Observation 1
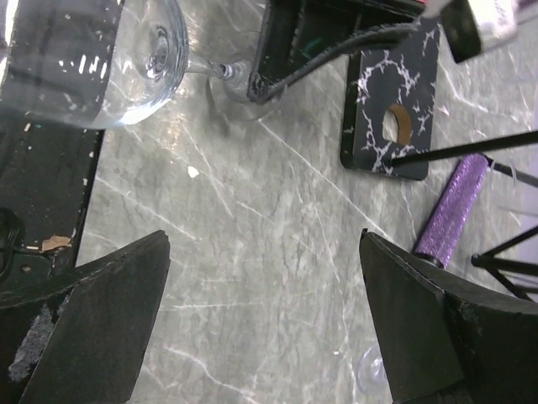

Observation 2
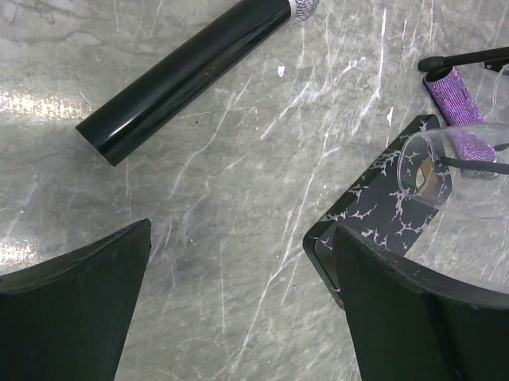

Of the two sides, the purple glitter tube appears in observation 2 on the right.
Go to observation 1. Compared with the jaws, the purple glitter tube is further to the right in the image.
